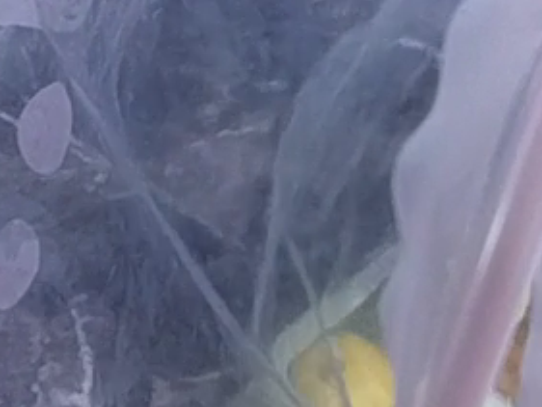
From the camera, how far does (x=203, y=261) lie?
0.35m

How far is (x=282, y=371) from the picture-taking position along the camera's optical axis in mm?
327

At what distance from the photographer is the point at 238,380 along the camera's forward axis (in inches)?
13.09

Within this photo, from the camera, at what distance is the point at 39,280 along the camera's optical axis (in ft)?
1.04

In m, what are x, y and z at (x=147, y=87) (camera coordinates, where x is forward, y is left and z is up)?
(0.379, 0.073, 0.067)

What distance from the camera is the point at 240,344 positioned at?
0.34 metres

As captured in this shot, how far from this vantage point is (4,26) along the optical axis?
366 mm

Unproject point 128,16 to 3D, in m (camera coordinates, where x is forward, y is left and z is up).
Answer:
(0.385, 0.088, 0.112)

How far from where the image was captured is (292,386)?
323 mm

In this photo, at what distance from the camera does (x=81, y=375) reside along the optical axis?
1.000 ft

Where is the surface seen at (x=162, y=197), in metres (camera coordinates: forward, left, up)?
(0.362, 0.059, 0.003)

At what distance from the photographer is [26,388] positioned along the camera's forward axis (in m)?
0.29
